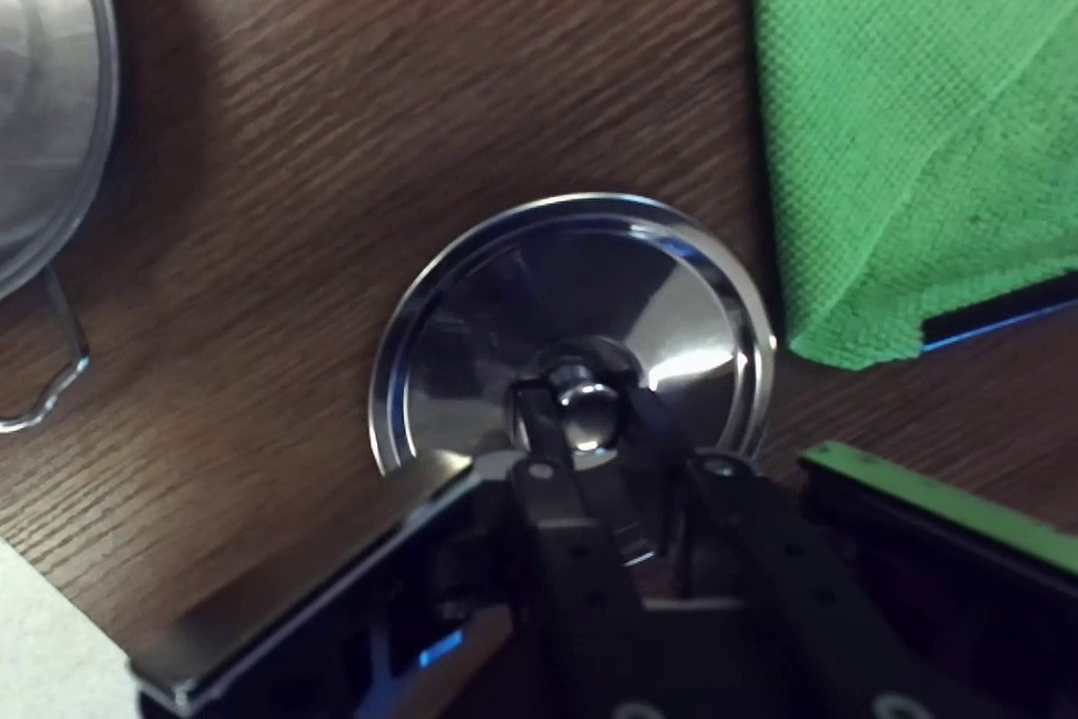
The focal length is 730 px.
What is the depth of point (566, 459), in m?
0.132
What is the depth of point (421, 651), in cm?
11.4
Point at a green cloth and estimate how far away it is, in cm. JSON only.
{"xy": [936, 98], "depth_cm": 15.0}
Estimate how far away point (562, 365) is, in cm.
16.5
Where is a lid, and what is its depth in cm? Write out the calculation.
Pixel: (590, 276)
Opposite edges: (384, 337), (768, 320)
Apparent size = √((768 - 384)² + (337 - 320)²) = 384 px
True size ≈ 8.7 cm
Depth = focal length · true size / apparent size = 730 · 8.7 / 384 = 16.5 cm
